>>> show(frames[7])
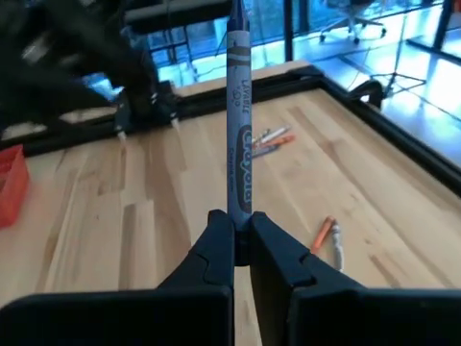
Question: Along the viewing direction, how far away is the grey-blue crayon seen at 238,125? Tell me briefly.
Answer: Roughly 10.2 cm.

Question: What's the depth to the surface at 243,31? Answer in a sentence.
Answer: Its depth is about 10.3 cm.

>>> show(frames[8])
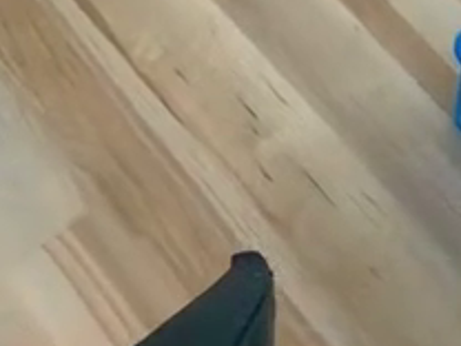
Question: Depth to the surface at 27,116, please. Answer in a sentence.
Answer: The depth is 29.7 cm.

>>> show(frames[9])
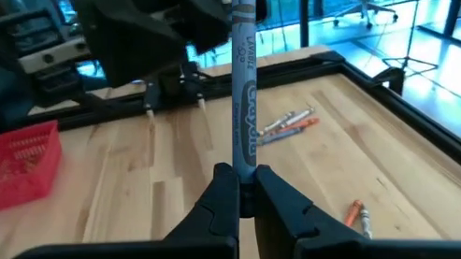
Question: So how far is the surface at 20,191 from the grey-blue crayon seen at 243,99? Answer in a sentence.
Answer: That's roughly 46.5 cm.

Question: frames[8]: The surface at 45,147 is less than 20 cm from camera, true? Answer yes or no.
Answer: No

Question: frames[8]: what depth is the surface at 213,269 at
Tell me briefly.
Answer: 27.8 cm, roughly.

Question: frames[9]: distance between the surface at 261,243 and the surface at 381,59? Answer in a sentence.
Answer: I get 293.0 cm.

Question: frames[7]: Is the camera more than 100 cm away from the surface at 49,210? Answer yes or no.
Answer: No

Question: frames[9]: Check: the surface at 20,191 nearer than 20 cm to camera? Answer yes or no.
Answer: No

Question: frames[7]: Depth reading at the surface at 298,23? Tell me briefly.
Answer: 340.4 cm from the camera.

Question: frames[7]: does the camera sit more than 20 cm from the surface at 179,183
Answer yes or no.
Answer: Yes

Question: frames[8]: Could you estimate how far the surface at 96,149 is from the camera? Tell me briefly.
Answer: 29.3 cm or so.

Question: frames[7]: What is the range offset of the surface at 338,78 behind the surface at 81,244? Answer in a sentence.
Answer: The gap is 230.5 cm.

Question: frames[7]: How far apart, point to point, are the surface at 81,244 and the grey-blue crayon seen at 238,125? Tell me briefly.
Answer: ~36.7 cm

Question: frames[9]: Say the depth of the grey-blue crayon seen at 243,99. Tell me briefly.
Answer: Estimated at 10.0 cm.

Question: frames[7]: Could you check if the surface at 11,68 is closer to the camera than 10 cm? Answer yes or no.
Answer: No

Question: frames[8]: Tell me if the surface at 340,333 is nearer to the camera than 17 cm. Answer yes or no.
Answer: No

